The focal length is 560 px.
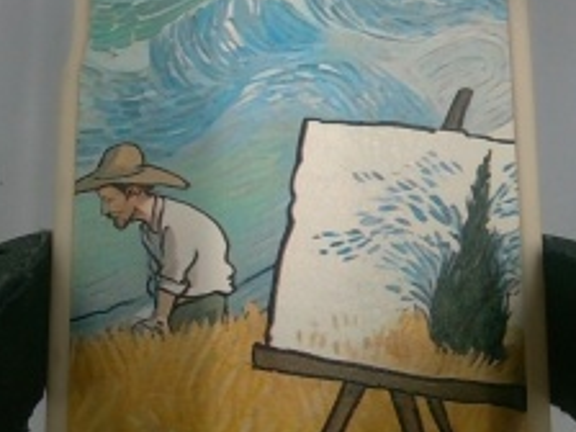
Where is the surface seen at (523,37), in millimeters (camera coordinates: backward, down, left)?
(-86, -27, -35)

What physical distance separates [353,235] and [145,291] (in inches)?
1.16

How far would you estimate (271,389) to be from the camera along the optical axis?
0.07 m

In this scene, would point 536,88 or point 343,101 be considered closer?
point 343,101

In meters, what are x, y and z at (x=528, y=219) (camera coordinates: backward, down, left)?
(-0.082, 0.001, -0.034)

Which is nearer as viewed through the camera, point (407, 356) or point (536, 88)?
point (407, 356)

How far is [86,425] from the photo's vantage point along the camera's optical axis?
72mm

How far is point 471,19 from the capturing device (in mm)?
84

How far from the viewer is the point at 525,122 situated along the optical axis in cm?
8.4

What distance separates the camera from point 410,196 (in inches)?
3.09

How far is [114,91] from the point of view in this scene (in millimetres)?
78

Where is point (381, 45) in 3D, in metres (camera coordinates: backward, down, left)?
(-0.081, -0.024, -0.013)

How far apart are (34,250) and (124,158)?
0.02 meters

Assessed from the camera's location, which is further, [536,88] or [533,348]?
[536,88]

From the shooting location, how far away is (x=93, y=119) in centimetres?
7.8

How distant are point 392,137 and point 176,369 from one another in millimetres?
43

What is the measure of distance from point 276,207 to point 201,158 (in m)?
0.01

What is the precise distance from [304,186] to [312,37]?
0.02 metres

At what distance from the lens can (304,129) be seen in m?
0.08

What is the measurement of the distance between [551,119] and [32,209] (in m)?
0.21

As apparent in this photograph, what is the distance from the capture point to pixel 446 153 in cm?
8.0
